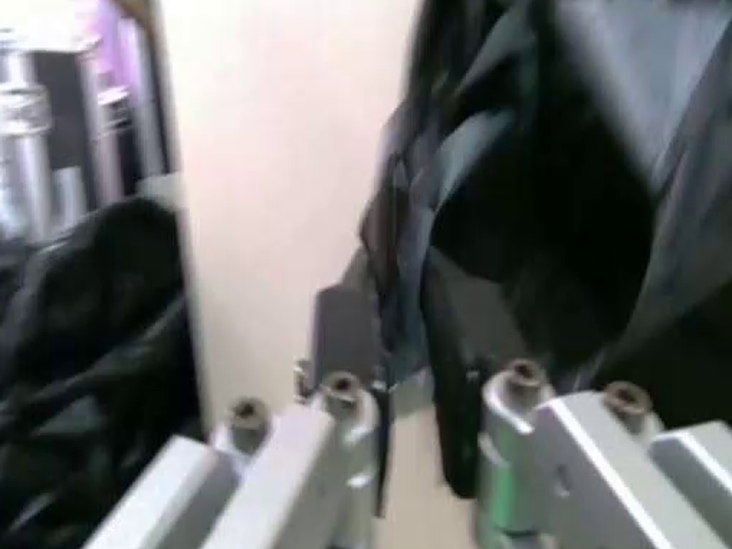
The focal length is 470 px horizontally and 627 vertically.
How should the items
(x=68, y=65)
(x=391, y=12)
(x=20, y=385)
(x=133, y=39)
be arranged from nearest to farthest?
(x=391, y=12)
(x=20, y=385)
(x=68, y=65)
(x=133, y=39)

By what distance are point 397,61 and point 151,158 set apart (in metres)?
1.078

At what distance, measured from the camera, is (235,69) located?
1.971ft

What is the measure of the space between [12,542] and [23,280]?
27.2 centimetres

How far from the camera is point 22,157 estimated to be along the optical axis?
93.1 cm

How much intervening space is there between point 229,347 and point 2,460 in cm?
32.1

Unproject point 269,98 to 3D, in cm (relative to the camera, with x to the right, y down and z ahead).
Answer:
(-11.9, -16.2, 56.9)

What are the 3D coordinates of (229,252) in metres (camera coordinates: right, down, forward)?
(-0.194, -0.024, 0.654)

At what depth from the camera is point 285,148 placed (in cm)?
56.4

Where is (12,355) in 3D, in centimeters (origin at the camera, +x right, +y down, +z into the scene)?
(-48.6, 8.4, 61.7)

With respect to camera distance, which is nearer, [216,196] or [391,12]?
[391,12]

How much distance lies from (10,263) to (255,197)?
418 mm

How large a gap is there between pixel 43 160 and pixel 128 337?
18.94 inches

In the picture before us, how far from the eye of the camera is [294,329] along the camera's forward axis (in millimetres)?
595

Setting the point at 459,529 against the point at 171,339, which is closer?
the point at 459,529

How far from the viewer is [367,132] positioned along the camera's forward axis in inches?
19.23

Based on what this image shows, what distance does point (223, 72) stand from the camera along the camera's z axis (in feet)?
2.019

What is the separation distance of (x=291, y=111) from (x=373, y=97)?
12.0 centimetres

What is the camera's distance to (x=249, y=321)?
64.6cm

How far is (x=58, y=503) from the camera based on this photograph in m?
0.635

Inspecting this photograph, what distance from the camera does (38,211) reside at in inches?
37.50

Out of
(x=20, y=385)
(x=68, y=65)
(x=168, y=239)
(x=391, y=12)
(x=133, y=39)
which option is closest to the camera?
(x=391, y=12)

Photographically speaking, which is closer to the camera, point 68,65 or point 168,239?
point 168,239
